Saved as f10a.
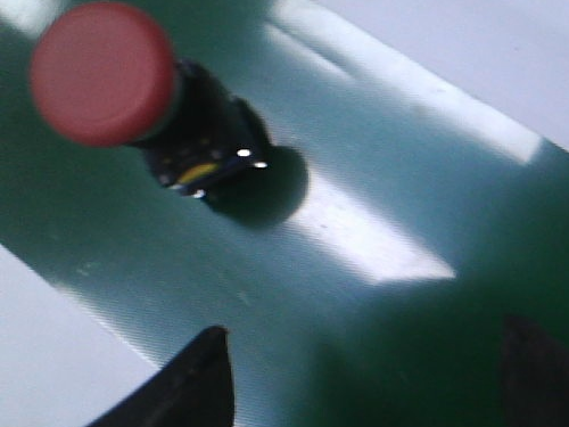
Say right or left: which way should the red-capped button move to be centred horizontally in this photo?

right

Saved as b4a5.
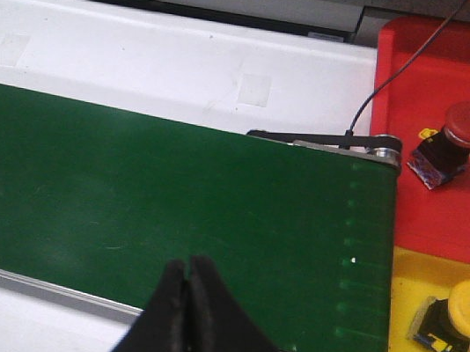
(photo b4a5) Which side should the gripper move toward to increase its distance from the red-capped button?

left

